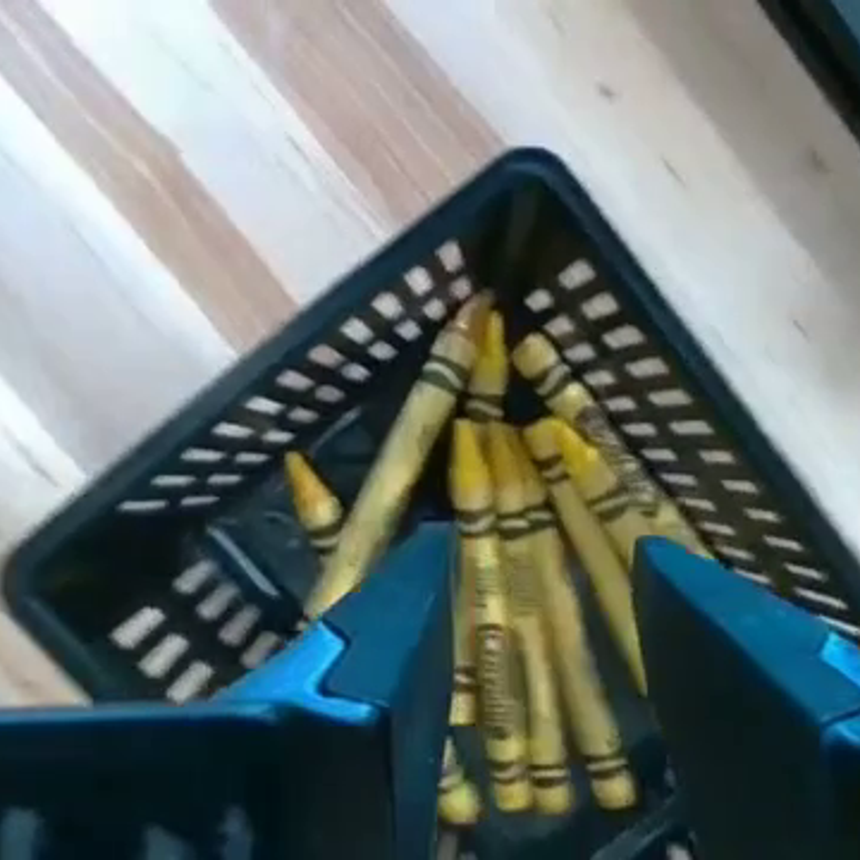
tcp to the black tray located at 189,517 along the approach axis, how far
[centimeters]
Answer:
4.5 cm.
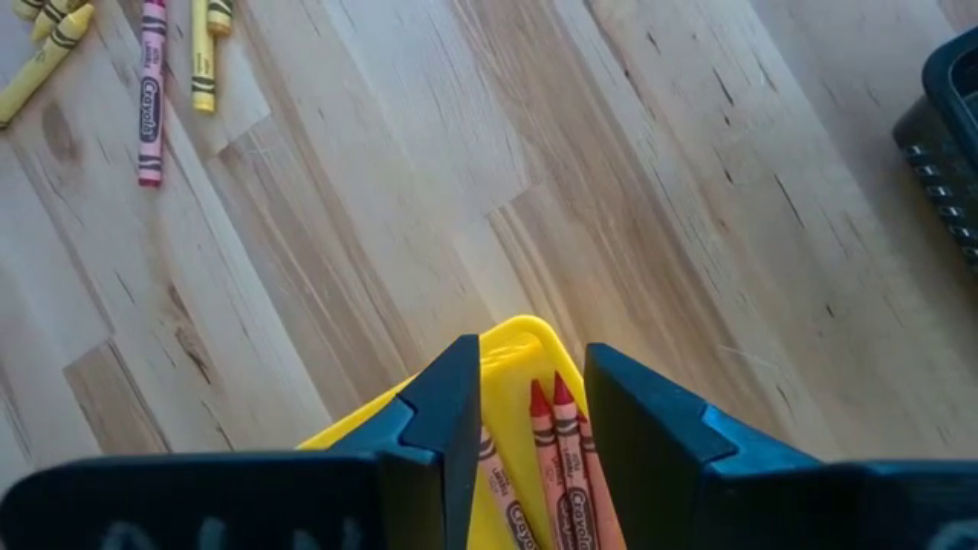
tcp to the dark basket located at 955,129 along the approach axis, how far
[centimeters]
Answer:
2.3 cm.
